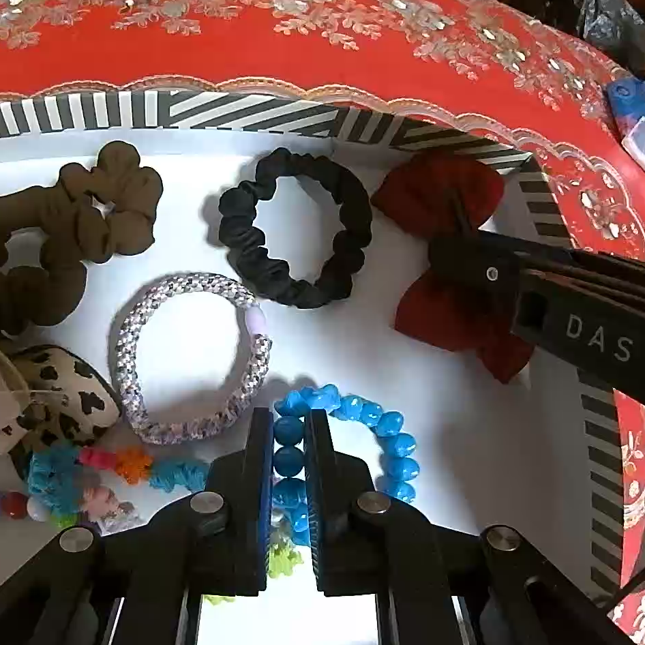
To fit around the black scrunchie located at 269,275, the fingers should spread 5.9 cm.
